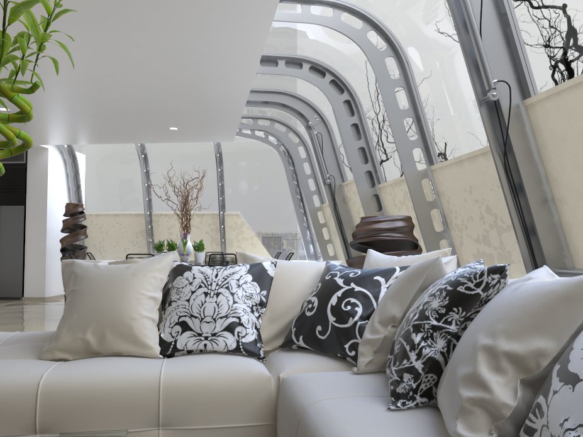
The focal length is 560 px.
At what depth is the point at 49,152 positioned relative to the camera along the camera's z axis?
10.8 m

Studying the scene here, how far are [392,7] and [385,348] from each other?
3.57 m

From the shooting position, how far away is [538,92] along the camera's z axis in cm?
352

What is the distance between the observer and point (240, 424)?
224 cm

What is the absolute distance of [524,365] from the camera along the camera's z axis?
1291 mm

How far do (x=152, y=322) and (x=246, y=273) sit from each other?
504 millimetres

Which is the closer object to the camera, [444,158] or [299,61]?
[444,158]

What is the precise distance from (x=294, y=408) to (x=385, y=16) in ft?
13.2

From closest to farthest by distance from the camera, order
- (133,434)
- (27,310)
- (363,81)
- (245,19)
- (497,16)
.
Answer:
(133,434) < (497,16) < (245,19) < (363,81) < (27,310)

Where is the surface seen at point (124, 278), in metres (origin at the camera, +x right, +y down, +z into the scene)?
(-0.79, 0.29, 2.65)

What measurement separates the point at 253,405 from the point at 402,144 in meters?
3.45

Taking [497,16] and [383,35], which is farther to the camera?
[383,35]

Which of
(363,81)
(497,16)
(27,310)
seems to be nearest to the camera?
(497,16)

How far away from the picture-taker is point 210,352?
8.51 feet

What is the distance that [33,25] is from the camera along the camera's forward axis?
56.1 inches

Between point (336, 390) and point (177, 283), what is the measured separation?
1.12 m

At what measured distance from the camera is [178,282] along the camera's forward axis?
9.06 ft

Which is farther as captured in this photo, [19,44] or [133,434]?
[133,434]

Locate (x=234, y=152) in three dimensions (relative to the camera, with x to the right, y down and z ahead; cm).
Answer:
(-116, -133, 1128)

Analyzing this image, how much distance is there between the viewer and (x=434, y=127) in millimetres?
4997

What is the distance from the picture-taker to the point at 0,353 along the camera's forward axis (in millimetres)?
2643

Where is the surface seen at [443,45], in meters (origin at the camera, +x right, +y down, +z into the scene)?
(1.22, -1.39, 4.47)

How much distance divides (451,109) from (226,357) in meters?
3.09
